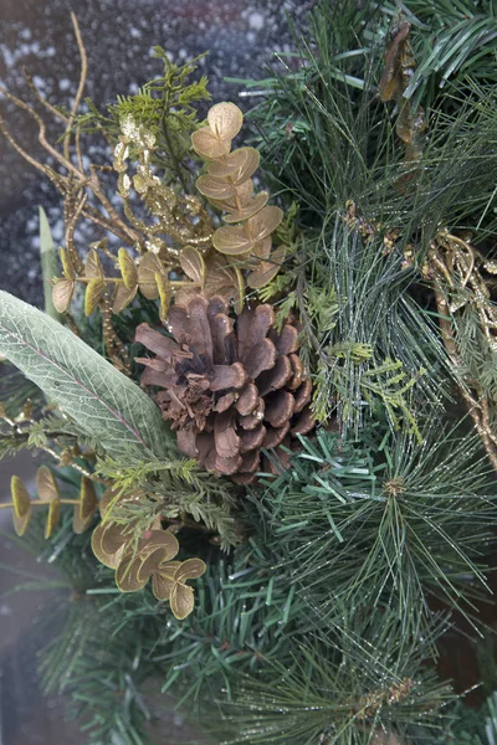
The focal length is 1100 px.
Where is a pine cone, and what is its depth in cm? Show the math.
Pixel: (227, 383)
Edge pixels: (175, 306), (282, 457)
Size in pixels = sqrt((282 - 175)**2 + (457 - 306)**2) = 185 px
Physical size ~ 6.2 cm
Depth = focal length * physical size / size in pixels = 1100 * 6.2 / 185 = 36.9 cm
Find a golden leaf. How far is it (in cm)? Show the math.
Pixel: (20, 504)
Edge pixels: (18, 476), (22, 534)
Size in pixels = sqrt((22 - 18)**2 + (534 - 476)**2) = 58 px
Physical size ~ 2.2 cm
Depth = focal length * physical size / size in pixels = 1100 * 2.2 / 58 = 41.7 cm
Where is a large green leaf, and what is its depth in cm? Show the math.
Pixel: (47, 263)
Edge pixels: (42, 207), (52, 317)
Size in pixels = sqrt((52 - 42)**2 + (317 - 207)**2) = 110 px
Physical size ~ 4.4 cm
Depth = focal length * physical size / size in pixels = 1100 * 4.4 / 110 = 44.0 cm
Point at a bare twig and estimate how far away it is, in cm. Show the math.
Pixel: (80, 86)
Edge pixels: (68, 159), (75, 14)
Size in pixels = sqrt((75 - 68)**2 + (159 - 14)**2) = 145 px
Physical size ~ 5.5 cm
Depth = focal length * physical size / size in pixels = 1100 * 5.5 / 145 = 41.7 cm
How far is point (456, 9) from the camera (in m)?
0.37
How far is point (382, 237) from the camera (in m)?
0.37
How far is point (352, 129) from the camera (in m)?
0.37
